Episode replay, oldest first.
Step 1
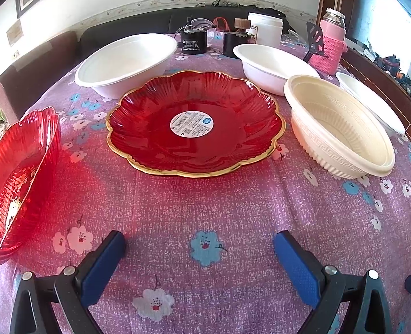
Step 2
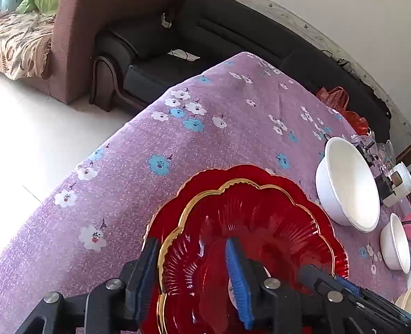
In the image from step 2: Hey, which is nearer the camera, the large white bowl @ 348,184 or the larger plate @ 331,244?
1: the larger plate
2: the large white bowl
1
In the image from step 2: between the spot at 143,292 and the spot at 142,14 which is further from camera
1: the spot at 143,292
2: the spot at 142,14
2
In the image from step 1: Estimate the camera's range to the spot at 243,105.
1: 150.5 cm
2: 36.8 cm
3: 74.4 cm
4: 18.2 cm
4
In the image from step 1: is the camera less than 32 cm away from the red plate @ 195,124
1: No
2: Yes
2
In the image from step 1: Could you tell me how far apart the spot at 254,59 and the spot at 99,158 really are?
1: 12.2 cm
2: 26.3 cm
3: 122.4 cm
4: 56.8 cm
2
